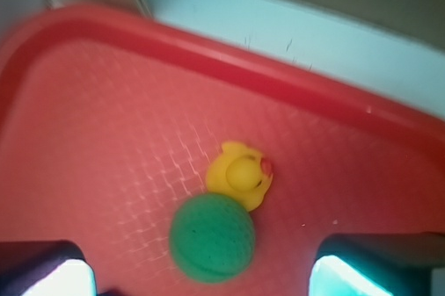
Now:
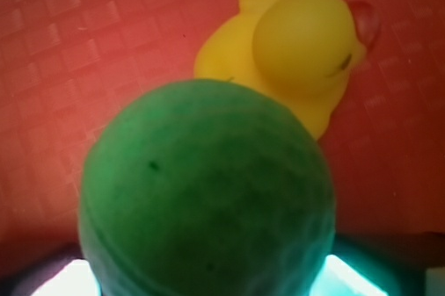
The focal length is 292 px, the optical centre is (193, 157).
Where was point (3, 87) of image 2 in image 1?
[121, 178]
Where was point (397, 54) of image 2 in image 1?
[302, 153]
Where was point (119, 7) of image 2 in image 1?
[171, 140]
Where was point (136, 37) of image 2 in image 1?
[180, 154]
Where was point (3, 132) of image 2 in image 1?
[123, 199]
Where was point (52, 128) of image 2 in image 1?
[145, 196]
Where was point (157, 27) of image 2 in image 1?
[189, 149]
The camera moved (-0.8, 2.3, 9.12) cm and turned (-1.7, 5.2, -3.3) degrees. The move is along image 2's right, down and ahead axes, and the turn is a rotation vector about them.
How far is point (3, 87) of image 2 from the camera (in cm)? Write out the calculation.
Match in image 1: (121, 178)
Lens distortion: too large to triangulate
Depth ≈ 7.3 cm
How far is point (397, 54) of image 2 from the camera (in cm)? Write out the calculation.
Match in image 1: (302, 153)
Lens distortion: too large to triangulate
Depth ≈ 7.2 cm
